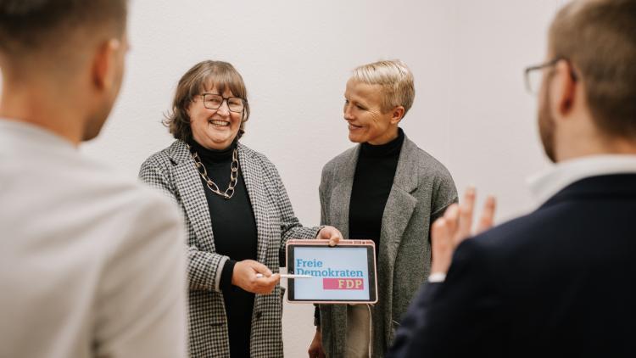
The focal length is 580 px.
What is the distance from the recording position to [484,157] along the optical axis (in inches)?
125

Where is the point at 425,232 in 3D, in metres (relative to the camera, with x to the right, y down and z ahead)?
(0.40, 0.20, 2.15)

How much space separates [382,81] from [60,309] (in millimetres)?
1755

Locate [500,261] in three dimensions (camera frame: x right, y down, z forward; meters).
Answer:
(0.23, 0.11, 0.74)

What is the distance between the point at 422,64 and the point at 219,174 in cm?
170

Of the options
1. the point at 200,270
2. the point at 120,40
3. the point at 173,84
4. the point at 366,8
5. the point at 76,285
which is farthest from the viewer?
the point at 366,8

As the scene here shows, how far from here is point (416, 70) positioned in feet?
10.8

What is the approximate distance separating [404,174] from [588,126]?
4.49 feet

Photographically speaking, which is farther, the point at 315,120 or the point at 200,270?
the point at 315,120

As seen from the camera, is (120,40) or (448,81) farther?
(448,81)

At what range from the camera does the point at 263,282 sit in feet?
5.83

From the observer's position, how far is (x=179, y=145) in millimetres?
2029

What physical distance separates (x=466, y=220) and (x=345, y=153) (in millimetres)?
1473

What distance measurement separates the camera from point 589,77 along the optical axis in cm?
79

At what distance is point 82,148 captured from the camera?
2.47 metres

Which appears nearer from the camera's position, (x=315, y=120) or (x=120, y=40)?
(x=120, y=40)

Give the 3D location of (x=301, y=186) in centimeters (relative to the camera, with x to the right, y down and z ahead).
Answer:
(-8, 4, 291)

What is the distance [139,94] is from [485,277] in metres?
2.11

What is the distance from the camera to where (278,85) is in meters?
2.84

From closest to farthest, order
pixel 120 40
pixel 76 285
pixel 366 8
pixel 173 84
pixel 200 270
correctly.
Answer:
pixel 76 285
pixel 120 40
pixel 200 270
pixel 173 84
pixel 366 8

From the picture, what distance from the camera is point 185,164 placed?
1.96 m

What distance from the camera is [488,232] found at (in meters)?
0.78

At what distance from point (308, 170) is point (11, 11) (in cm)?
226
